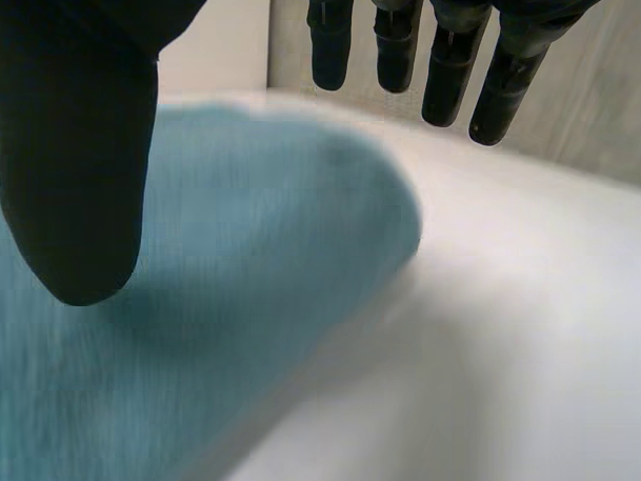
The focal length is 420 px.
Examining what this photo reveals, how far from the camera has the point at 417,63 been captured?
636mm

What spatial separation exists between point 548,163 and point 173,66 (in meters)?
0.605

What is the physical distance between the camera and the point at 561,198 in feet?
1.569

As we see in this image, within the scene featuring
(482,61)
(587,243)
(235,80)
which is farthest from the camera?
(235,80)

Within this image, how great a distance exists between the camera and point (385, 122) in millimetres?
686

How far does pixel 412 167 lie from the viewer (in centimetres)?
53.7

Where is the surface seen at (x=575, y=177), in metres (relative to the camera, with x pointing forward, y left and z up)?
(0.522, -0.320, 0.079)

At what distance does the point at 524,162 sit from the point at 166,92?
1.890 ft

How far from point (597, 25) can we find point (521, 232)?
277 mm

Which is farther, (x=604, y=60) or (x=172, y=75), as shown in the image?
(x=172, y=75)

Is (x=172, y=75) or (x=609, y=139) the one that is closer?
(x=609, y=139)

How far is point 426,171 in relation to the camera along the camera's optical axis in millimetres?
529

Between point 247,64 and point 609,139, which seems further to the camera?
point 247,64

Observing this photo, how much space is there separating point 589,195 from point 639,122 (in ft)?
0.322

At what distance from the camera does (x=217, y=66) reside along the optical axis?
753 millimetres

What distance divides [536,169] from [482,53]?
0.588 ft

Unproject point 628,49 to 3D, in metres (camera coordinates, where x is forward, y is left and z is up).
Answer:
(0.466, -0.347, 0.214)

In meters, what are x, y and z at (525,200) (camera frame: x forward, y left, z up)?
(0.471, -0.232, 0.045)

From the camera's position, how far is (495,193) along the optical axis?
1.587ft

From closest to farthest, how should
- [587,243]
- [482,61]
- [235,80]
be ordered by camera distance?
[587,243]
[482,61]
[235,80]

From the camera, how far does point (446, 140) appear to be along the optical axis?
612 millimetres

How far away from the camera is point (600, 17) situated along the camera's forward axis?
1.553 feet

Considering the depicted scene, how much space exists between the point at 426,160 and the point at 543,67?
184 mm
